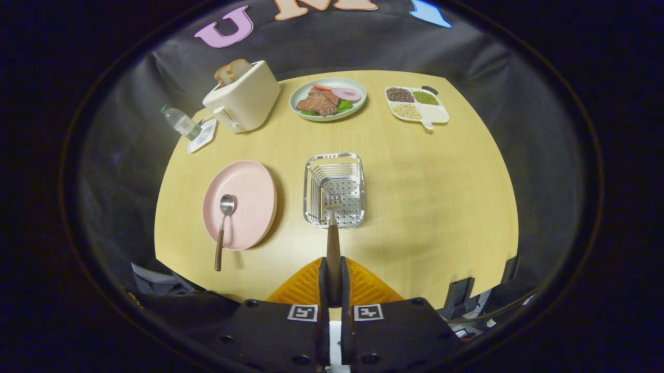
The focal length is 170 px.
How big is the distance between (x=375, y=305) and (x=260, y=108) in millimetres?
496

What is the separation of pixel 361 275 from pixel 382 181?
23.9 cm

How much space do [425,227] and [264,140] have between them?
432 millimetres

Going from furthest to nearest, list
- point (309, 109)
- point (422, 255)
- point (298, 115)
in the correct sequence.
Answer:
point (298, 115), point (309, 109), point (422, 255)

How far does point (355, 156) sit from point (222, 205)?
315mm

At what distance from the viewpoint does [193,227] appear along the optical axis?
0.332 m

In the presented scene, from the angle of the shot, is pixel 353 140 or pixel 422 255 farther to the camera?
pixel 353 140

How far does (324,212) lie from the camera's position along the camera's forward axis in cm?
29.8

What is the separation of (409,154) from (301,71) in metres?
0.640

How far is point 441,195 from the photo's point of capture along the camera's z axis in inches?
11.35

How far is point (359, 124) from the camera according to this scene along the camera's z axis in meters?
0.371

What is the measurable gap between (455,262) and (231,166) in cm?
53.1

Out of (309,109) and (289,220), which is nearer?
(289,220)

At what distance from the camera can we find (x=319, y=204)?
29.6 centimetres

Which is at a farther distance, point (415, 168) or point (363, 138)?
point (363, 138)

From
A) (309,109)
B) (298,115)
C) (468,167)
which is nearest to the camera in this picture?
(468,167)

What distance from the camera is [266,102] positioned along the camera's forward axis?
0.389 metres

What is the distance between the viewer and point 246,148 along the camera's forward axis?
1.284 ft

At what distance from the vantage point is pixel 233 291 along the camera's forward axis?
26.3 cm

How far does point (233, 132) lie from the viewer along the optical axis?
42.3 centimetres

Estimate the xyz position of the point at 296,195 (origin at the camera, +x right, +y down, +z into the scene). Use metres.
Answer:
(-0.077, 0.003, 0.328)

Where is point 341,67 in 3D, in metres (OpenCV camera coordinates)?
(0.023, -0.617, 0.524)

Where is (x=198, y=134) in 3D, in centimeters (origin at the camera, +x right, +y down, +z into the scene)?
(-47.1, -23.3, 40.3)
